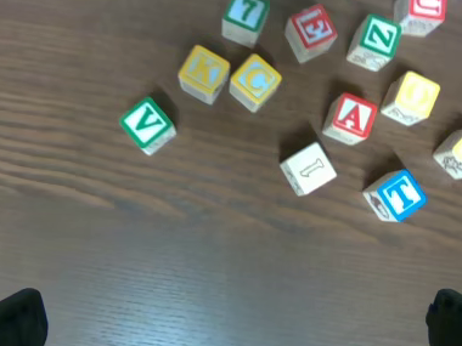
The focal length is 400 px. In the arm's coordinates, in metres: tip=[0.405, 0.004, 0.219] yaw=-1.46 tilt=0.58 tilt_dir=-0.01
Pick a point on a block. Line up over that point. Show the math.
Block: pixel (204, 68)
Spot straight below the gripper: (211, 250)
Gap right in the picture: about -0.007 m
Gap up in the picture: about 0.139 m
Picture right, in the arm's axes = (cos(yaw), sin(yaw)) = (cos(-1.46), sin(-1.46)) = (0.111, -0.994)
Picture up, in the arm's axes = (-sin(yaw), cos(yaw)) = (0.994, 0.111)
Move = gap right * picture right + gap up * picture up = -0.007 * (0.111, -0.994) + 0.139 * (0.994, 0.111) = (0.137, 0.022) m
Goal = tip + move = (0.405, 0.004) + (0.137, 0.022) = (0.542, 0.026) m
Distance to move = sqrt(0.137^2 + 0.022^2) = 0.139 m
Already lined up (within 0.02 m)? 0.139 >= 0.02, so no
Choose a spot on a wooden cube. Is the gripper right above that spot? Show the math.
Wooden cube: pixel (257, 80)
Spot straight below the gripper: (211, 250)
Gap right in the picture: about 0.033 m
Gap up in the picture: about 0.130 m
Picture right, in the arm's axes = (cos(yaw), sin(yaw)) = (cos(-1.46), sin(-1.46)) = (0.111, -0.994)
Picture up, in the arm's axes = (-sin(yaw), cos(yaw)) = (0.994, 0.111)
Move = gap right * picture right + gap up * picture up = 0.033 * (0.111, -0.994) + 0.130 * (0.994, 0.111) = (0.133, -0.018) m
Goal = tip + move = (0.405, 0.004) + (0.133, -0.018) = (0.538, -0.014) m
Distance to move = sqrt(0.133^2 + (-0.018)^2) = 0.134 m
Lined up (within 0.02 m)? 0.134 >= 0.02, so no
